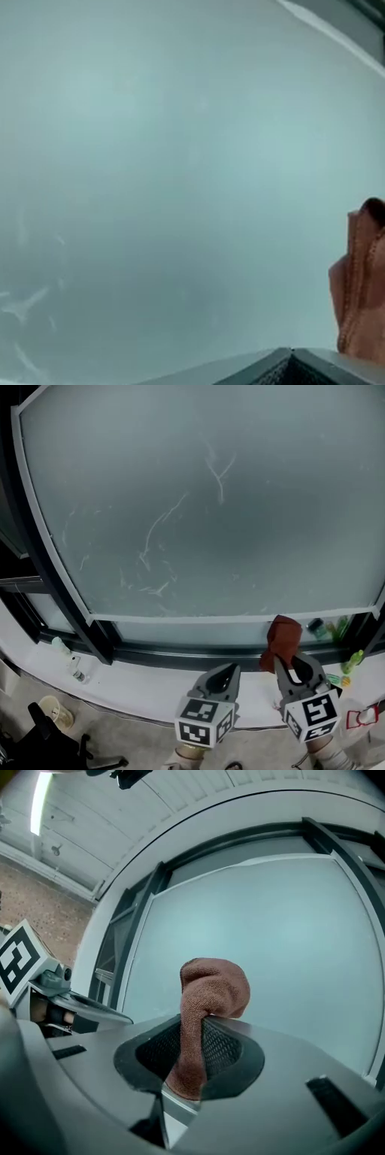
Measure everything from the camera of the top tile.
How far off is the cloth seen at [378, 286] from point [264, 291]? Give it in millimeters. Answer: 410
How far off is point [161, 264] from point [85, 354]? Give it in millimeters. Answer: 247
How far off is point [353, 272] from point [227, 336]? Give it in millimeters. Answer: 419
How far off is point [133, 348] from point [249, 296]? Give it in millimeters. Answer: 276
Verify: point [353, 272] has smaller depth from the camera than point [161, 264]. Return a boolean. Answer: true
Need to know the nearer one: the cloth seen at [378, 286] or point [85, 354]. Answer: cloth seen at [378, 286]
